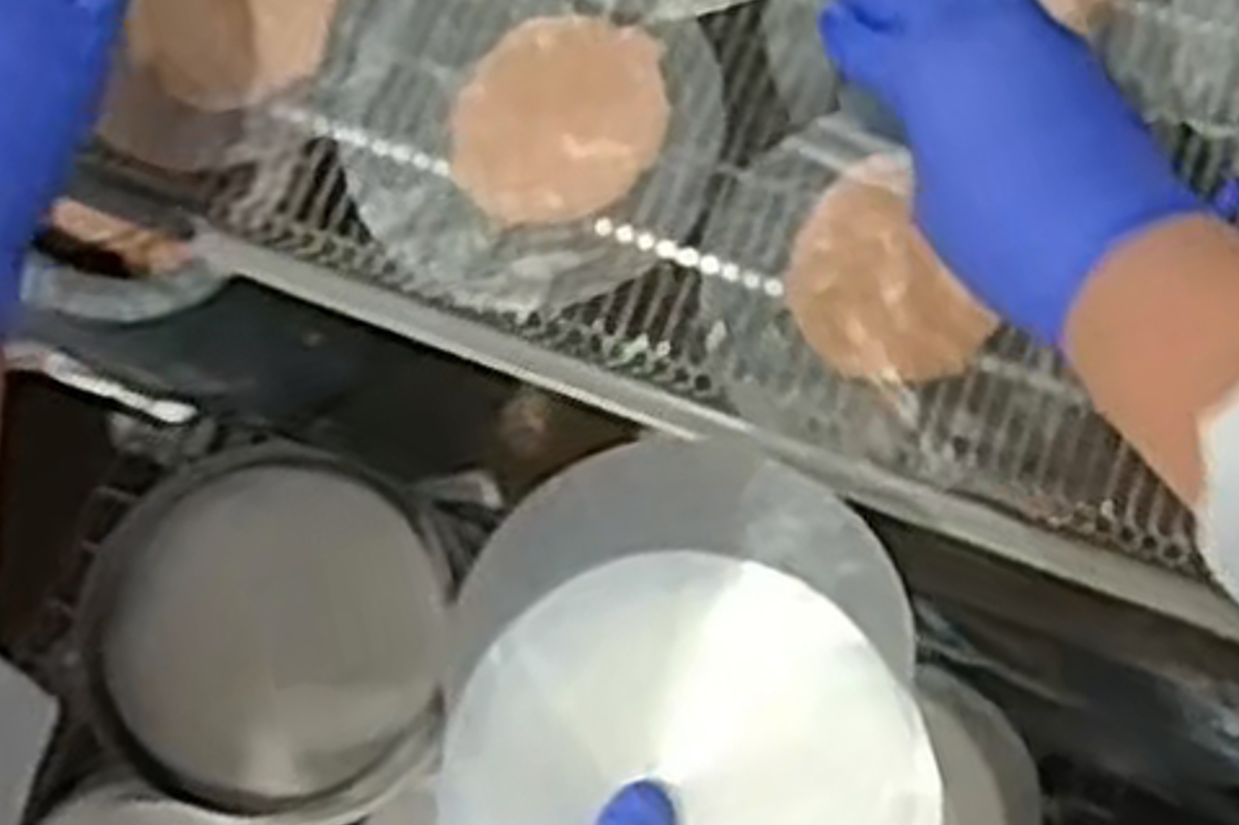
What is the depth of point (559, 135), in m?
0.65
